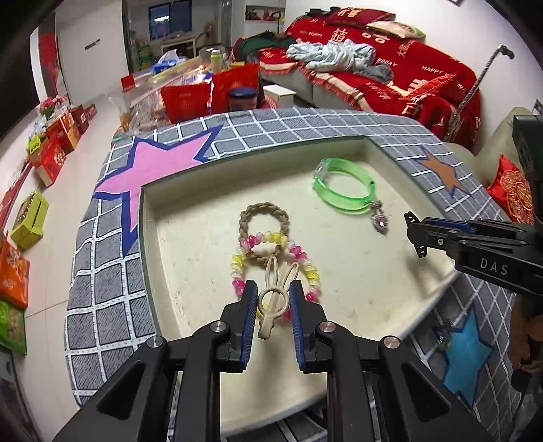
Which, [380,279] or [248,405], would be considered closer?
[248,405]

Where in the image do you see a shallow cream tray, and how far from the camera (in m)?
(152, 245), 0.161 m

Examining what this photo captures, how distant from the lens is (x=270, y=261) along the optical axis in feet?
0.51

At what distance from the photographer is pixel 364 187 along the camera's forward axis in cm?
23.3

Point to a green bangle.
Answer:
(342, 185)

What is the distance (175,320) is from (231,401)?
0.07 metres

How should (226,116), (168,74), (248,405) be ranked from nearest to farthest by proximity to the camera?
(248,405) → (226,116) → (168,74)

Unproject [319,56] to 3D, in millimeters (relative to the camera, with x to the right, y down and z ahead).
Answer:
(324, -1261, 1078)

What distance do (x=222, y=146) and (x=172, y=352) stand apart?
0.888 feet

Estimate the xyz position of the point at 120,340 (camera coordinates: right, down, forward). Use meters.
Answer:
(-0.125, 0.088, 0.120)

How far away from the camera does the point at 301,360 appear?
0.209 feet

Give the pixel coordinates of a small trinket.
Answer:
(444, 332)

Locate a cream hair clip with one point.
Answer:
(274,299)

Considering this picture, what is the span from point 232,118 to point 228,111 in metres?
0.35

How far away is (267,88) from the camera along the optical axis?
143.1 centimetres

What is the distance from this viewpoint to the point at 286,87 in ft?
5.10

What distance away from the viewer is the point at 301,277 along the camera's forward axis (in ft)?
0.53

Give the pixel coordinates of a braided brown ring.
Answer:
[264,221]

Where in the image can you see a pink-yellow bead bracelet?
(237,269)

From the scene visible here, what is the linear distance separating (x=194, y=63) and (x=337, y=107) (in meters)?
0.92

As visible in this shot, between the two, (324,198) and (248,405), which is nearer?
(248,405)

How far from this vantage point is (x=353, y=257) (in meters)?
0.18

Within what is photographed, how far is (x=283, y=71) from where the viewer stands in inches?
55.25
